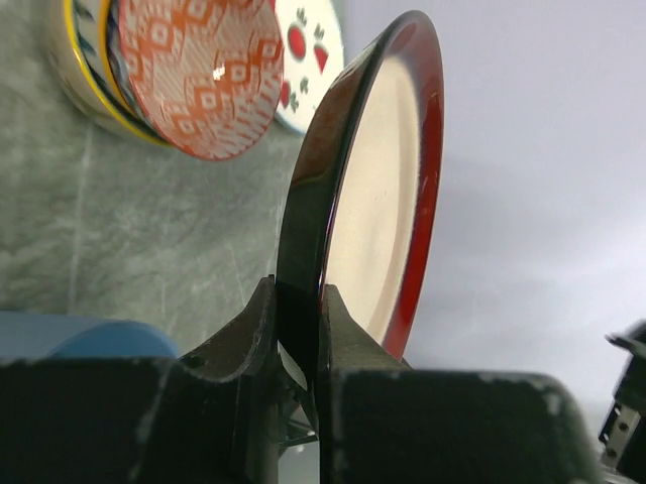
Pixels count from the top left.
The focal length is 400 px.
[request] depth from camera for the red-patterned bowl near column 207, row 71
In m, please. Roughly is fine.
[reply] 0.27m.
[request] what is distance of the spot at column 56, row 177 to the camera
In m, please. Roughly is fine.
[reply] 0.26m.
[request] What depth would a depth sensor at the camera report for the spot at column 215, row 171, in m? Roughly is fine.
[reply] 0.38m.
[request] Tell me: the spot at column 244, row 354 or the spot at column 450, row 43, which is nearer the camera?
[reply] The spot at column 244, row 354.
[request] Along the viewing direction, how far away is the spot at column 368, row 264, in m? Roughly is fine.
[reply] 0.24m.
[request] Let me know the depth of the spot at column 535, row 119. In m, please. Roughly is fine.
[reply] 0.55m.
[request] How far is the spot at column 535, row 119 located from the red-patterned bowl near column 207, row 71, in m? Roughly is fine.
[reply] 0.47m.
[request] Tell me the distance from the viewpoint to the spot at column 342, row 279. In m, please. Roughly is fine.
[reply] 0.21m.
